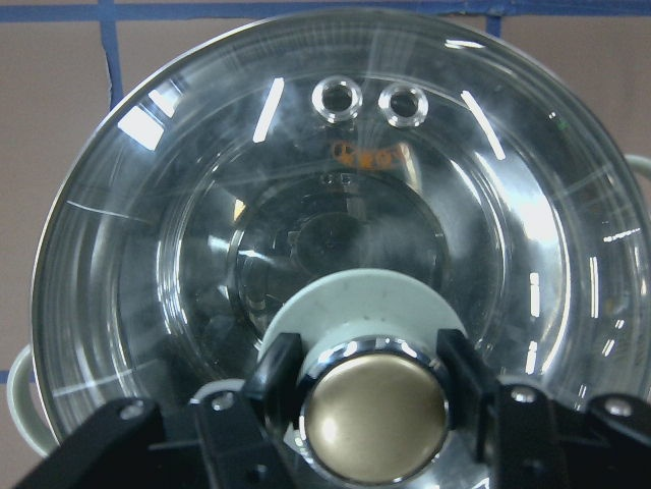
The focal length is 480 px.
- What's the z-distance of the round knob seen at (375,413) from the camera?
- About 0.124m
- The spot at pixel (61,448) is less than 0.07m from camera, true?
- No
